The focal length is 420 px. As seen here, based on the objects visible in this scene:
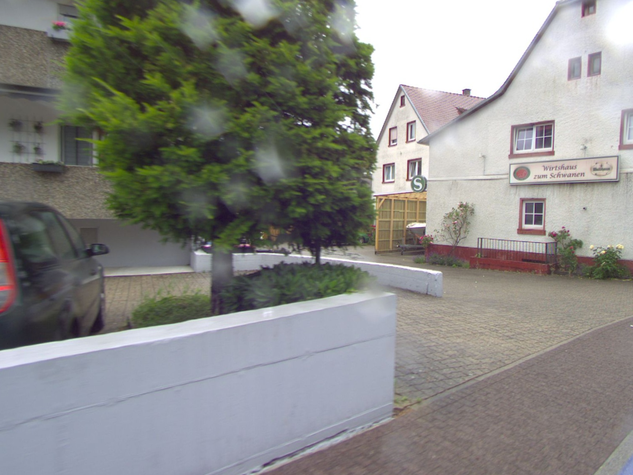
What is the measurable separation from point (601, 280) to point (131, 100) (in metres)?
13.5

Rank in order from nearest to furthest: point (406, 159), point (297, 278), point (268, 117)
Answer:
1. point (268, 117)
2. point (297, 278)
3. point (406, 159)

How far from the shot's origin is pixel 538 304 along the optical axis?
24.7ft

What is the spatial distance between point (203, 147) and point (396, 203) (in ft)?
69.8

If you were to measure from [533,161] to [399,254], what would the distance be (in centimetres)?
837

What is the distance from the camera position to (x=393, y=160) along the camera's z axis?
101 feet

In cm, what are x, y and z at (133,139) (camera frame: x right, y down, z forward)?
(-122, -63, 281)

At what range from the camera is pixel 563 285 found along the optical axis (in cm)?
1124

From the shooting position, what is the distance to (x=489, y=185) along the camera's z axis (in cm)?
1675

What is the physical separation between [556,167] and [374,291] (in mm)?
10374

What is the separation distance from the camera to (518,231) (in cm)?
1598

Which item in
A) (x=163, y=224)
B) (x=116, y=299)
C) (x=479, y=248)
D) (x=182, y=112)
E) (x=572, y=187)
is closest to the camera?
(x=182, y=112)

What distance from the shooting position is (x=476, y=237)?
17.2 m

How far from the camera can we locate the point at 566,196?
14.6 metres

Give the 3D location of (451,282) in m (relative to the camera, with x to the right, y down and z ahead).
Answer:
(3.80, 1.21, 11.71)

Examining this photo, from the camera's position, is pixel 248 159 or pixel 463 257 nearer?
pixel 248 159

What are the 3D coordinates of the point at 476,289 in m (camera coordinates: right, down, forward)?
(3.90, 1.22, 10.16)

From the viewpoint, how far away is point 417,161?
93.0ft

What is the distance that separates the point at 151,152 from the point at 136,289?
6040mm

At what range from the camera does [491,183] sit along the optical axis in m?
16.7

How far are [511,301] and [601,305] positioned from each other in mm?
1663

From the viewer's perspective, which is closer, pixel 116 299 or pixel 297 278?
pixel 116 299

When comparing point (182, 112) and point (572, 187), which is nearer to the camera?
point (182, 112)
